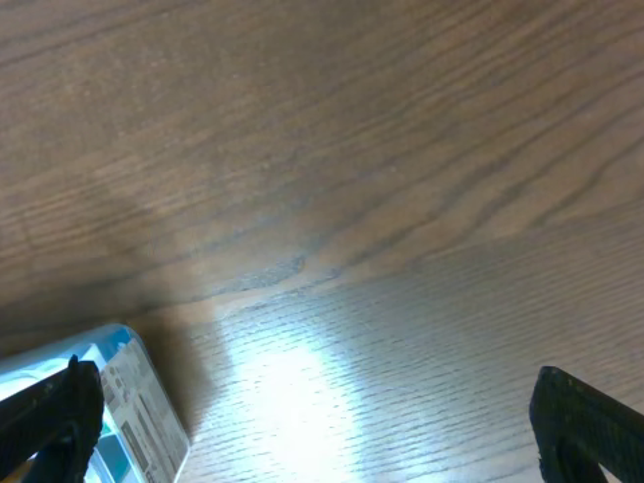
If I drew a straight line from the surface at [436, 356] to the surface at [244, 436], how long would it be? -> Around 0.145 m, point to point.
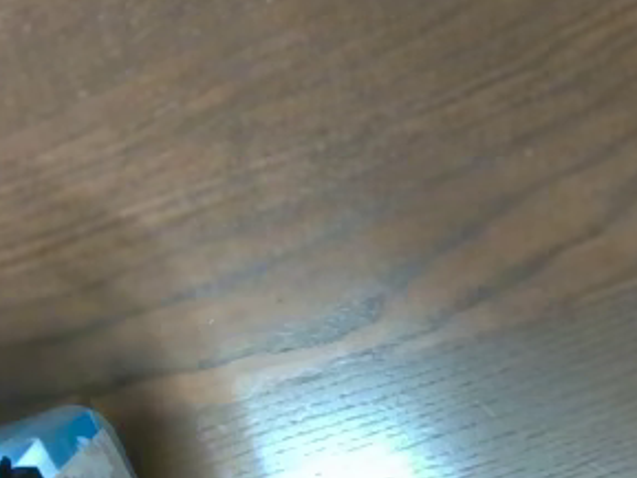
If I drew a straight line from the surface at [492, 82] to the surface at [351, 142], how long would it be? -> Around 0.056 m, point to point.
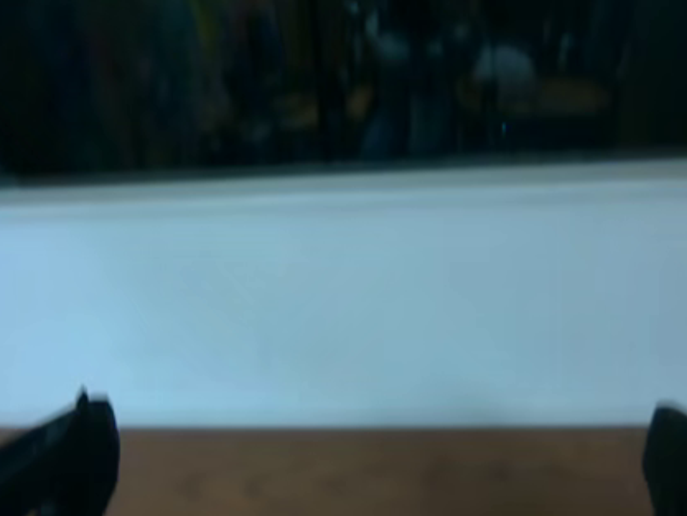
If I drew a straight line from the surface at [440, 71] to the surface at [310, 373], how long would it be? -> Around 0.486 m, point to point.
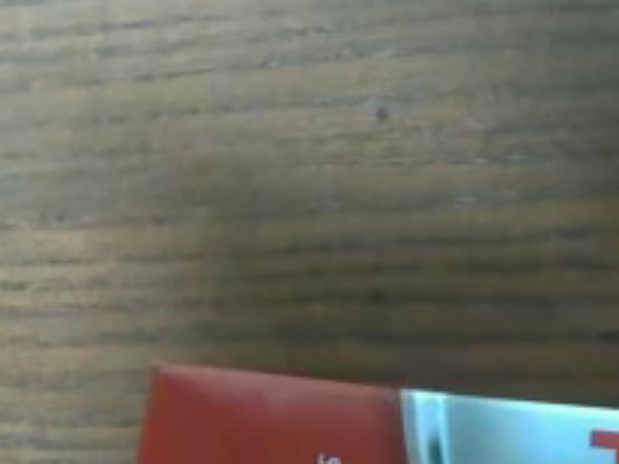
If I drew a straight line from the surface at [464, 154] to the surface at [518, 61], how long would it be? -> Around 0.018 m, point to point.
